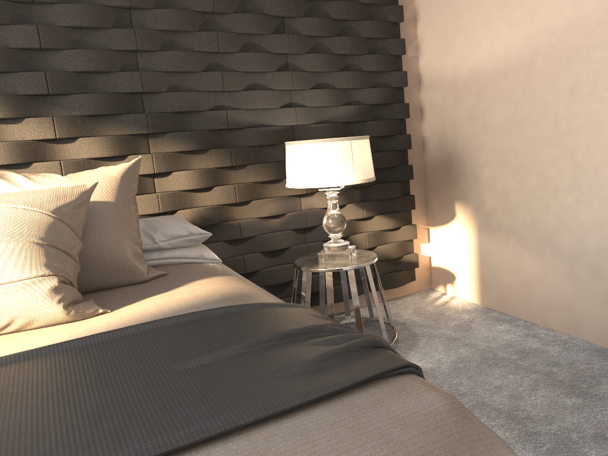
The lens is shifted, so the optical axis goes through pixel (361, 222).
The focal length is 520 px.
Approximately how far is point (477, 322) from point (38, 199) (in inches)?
88.7

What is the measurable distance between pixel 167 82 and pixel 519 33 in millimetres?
1821

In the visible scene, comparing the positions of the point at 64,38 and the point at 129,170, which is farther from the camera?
the point at 64,38

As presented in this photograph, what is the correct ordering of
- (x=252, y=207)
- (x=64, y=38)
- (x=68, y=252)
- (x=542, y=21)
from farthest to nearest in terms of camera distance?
(x=252, y=207), (x=542, y=21), (x=64, y=38), (x=68, y=252)

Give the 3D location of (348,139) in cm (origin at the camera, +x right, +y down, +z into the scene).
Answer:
(-6, -40, 249)

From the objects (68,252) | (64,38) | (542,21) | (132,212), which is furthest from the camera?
(542,21)

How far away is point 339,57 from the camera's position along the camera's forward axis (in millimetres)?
3113

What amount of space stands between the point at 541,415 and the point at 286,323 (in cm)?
116

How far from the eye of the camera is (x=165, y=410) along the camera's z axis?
97cm

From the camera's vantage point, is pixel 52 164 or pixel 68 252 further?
pixel 52 164

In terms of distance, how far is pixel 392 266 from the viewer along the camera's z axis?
3.47 m

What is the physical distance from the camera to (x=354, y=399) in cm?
105

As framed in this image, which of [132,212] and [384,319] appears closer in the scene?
[132,212]

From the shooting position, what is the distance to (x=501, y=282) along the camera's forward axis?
310 cm

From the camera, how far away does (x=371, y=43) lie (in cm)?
322

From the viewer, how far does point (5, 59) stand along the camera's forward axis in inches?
88.8

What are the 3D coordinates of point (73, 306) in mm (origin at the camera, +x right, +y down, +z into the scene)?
(-848, 247, 1536)

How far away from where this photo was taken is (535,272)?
2863 mm

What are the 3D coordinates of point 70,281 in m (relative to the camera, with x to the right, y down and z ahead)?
(-0.88, 0.18, 1.58)

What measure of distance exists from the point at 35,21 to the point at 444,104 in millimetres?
2216

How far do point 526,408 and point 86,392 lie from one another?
1609 mm

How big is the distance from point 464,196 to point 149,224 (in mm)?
1868

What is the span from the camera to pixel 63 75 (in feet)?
7.80
